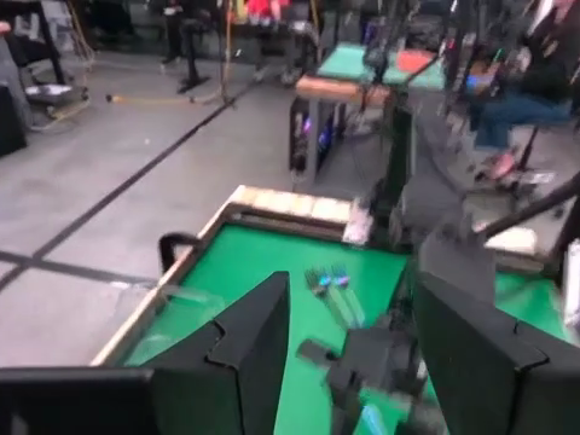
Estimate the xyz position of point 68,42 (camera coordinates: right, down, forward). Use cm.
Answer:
(-244.6, -193.2, 448.2)

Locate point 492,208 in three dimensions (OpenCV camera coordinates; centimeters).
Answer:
(136.5, -6.1, 254.6)

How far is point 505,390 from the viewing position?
6.0 cm

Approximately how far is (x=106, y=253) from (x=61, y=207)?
0.606 meters

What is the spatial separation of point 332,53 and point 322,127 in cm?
48.1

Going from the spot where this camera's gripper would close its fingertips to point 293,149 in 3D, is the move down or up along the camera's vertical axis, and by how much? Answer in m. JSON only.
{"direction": "up", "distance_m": 0.503}

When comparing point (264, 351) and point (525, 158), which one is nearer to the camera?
point (264, 351)

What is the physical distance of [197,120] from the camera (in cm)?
364.6

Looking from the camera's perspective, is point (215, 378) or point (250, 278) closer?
point (215, 378)

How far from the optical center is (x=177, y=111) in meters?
3.795

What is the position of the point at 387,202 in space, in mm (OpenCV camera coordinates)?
(193, -30, 766)

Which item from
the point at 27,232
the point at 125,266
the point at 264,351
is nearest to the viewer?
the point at 264,351

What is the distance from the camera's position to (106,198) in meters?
2.531

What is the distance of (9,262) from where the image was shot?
2.021 m

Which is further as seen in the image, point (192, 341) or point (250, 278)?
point (250, 278)

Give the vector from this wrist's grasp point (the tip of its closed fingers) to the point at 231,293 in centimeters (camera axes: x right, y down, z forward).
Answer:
(-12.5, 12.0, 62.4)

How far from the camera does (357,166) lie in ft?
8.434

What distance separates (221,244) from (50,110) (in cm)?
347.6

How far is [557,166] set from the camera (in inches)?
120.89

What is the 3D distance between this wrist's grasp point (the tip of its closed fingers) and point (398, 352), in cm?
21.2

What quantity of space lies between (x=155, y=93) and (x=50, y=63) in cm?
121.9

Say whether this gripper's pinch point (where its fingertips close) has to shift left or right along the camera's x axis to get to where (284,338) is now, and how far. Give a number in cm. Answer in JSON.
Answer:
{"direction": "left", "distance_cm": 1.9}

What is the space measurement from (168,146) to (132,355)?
2766 mm

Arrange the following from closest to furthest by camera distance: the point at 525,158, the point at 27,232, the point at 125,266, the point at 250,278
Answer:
the point at 250,278, the point at 125,266, the point at 27,232, the point at 525,158

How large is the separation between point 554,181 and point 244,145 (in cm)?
242.5

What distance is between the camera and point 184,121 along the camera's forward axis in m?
3.606

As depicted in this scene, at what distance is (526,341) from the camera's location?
2.48 inches
